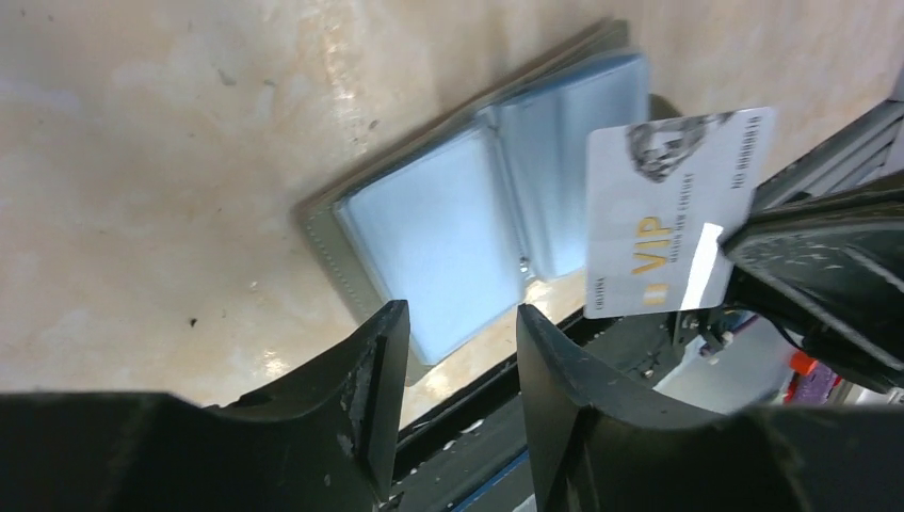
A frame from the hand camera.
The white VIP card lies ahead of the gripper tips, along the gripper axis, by 2.9 centimeters.
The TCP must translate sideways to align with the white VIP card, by 6.9 centimeters to the right.
